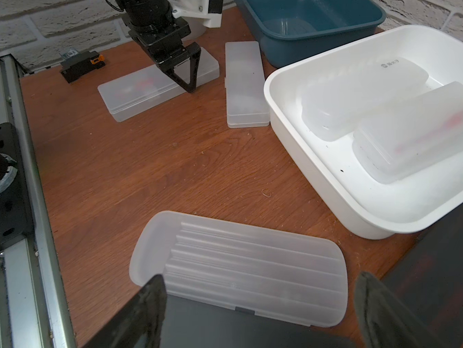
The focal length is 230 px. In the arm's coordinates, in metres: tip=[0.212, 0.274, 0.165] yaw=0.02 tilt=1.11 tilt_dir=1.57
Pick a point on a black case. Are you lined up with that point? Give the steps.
Black case: at (247, 331)
Spot straight below the gripper: (257, 316)
Gap right in the picture ≈ -0.008 m
Gap up in the picture ≈ -0.010 m
Picture right, in the arm's axes = (cos(yaw), sin(yaw)) = (cos(0.02), sin(0.02)) = (1.000, 0.020)
Picture up, in the arm's axes = (-sin(yaw), cos(yaw)) = (-0.020, 1.000)
Move = gap right × picture right + gap up × picture up = -0.008 × (1.000, 0.020) + (-0.010) × (-0.020, 1.000) = (-0.008, -0.010) m
Goal = tip + move = (0.212, 0.274) + (-0.008, -0.010) = (0.204, 0.264) m
Length of the move = √((-0.008)² + (-0.010)²) = 0.013 m
Lined up (within 0.02 m)? 0.013 < 0.02, so yes
